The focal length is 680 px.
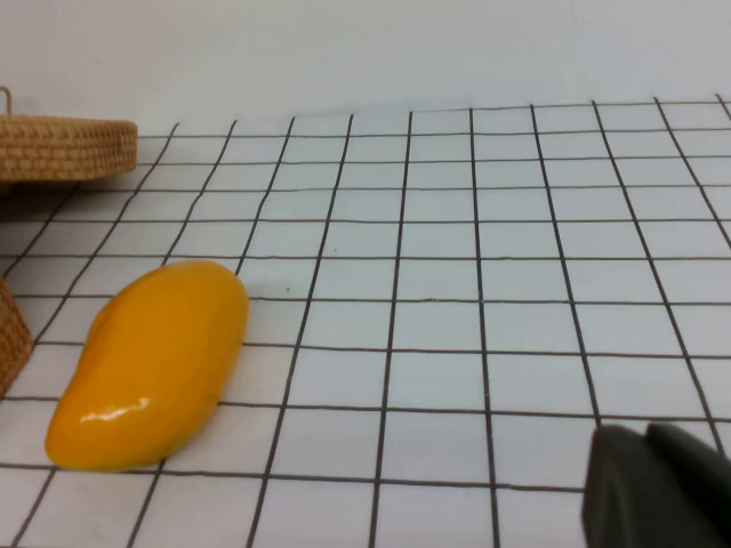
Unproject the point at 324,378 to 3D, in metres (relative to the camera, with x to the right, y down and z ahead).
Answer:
(-0.016, 0.051, 0.359)

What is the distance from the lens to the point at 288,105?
1.850 ft

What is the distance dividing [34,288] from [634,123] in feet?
1.46

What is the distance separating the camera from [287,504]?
30.5 centimetres

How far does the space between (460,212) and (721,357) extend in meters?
0.18

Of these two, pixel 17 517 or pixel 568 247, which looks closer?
pixel 17 517

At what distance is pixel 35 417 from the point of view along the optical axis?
35.1 centimetres

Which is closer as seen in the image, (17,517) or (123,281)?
(17,517)

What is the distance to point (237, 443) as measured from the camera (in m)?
0.33

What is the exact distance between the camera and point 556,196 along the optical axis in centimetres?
47.0

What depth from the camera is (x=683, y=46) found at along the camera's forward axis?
20.56 inches

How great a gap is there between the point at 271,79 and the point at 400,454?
345 millimetres

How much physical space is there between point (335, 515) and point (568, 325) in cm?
16.6

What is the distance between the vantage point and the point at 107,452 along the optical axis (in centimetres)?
29.8

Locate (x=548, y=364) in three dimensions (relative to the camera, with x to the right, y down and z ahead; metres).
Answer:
(0.100, 0.043, 0.358)

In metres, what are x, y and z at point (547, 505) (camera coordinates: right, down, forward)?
(0.083, 0.096, 0.299)

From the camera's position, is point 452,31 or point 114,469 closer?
point 114,469

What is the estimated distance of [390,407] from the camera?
0.34 m

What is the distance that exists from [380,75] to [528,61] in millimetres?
114

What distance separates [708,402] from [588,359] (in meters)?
0.06

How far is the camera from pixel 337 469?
1.040 ft
